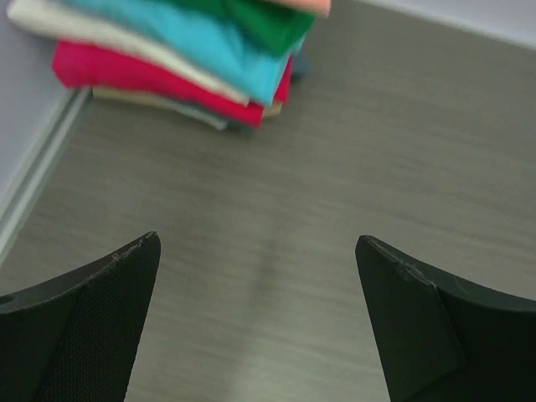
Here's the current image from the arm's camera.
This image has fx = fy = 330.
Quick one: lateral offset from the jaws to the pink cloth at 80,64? Left by 175 mm.
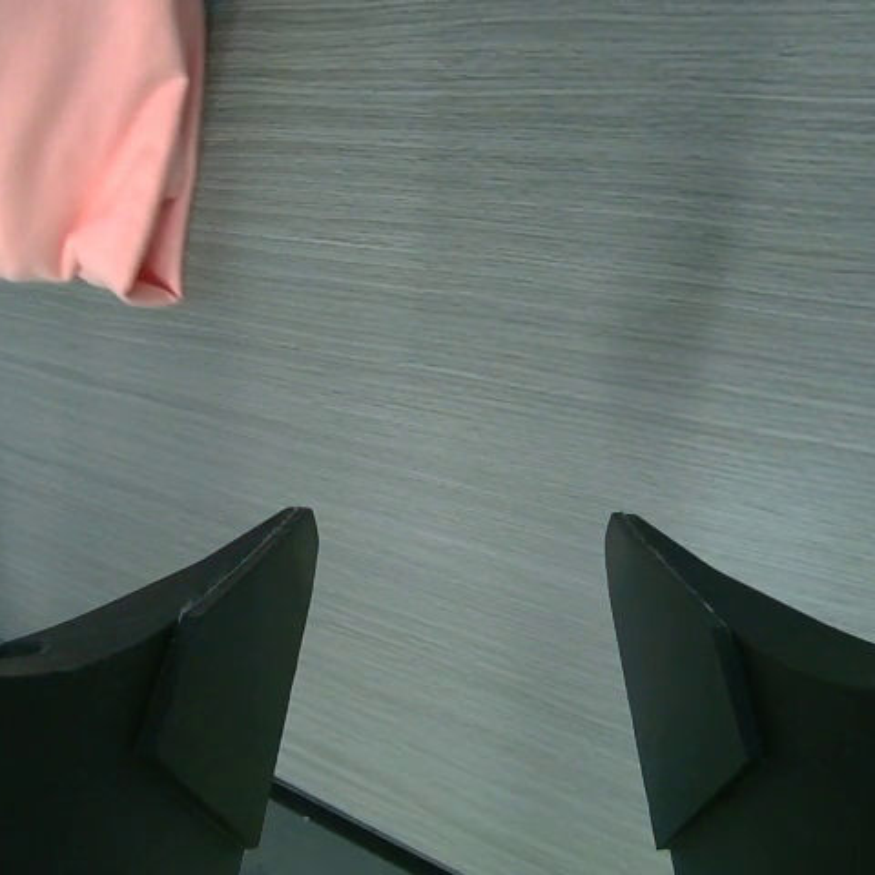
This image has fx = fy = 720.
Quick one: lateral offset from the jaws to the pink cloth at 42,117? Left by 205 mm.
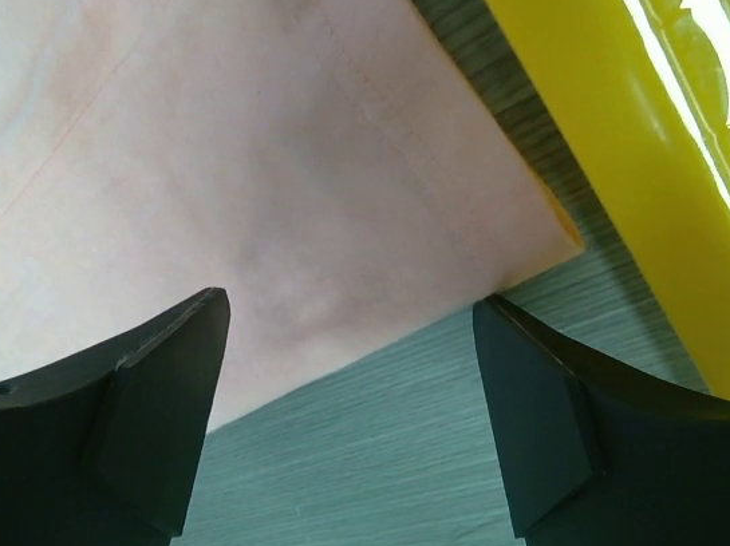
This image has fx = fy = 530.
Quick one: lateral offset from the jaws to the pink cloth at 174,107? Left by 50 mm.
